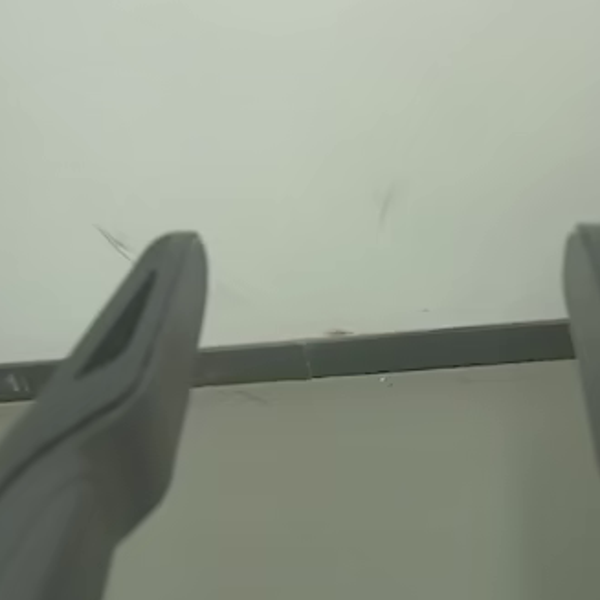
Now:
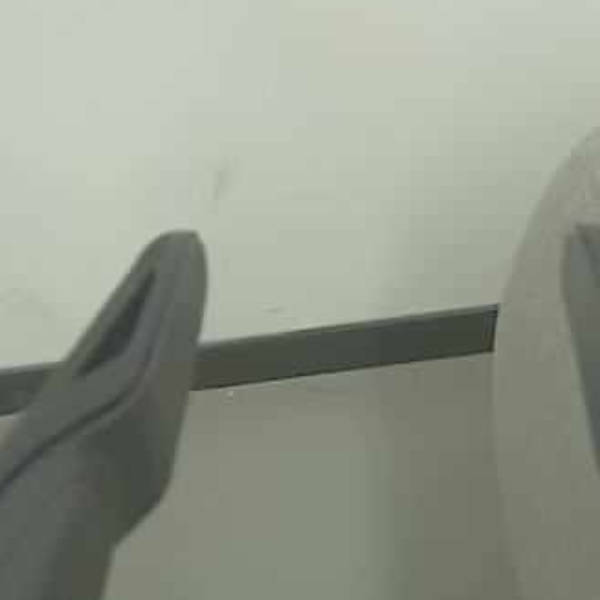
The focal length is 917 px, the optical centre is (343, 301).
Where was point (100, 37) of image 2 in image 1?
[305, 84]
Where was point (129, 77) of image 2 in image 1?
[325, 115]
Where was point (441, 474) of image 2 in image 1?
[562, 450]
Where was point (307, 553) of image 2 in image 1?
[449, 504]
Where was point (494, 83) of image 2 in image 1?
out of view
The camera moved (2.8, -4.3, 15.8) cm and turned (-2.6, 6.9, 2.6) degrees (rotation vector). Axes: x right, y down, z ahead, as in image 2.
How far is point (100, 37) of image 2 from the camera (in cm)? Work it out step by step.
Same point in image 1: (305, 84)
Lens distortion: small
Corrected for the turn = (305, 84) rotated by (2.6, -6.9, -2.6) degrees = (181, 41)
Parallax in x = 181 - 100 = 81 px
Pixels from centre = 181 - 343 = -162 px
Depth = (focal length * move right - pixels from centre * move ahead) / parallax = (917 * 2.8 - (-162) * 15.8) / 81 = (2567.6 - (-2559.6)) / 81 = 5127.2 / 81 = 63.3 cm
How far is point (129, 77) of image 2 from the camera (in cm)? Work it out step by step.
Same point in image 1: (325, 115)
Lens distortion: small
Corrected for the turn = (325, 115) rotated by (2.6, -6.9, -2.6) degrees = (203, 73)
Parallax in x = 203 - 129 = 74 px
Pixels from centre = 203 - 343 = -140 px
Depth = (focal length * move right - pixels from centre * move ahead) / parallax = (917 * 2.8 - (-140) * 15.8) / 74 = (2567.6 - (-2212)) / 74 = 4779.6 / 74 = 64.6 cm
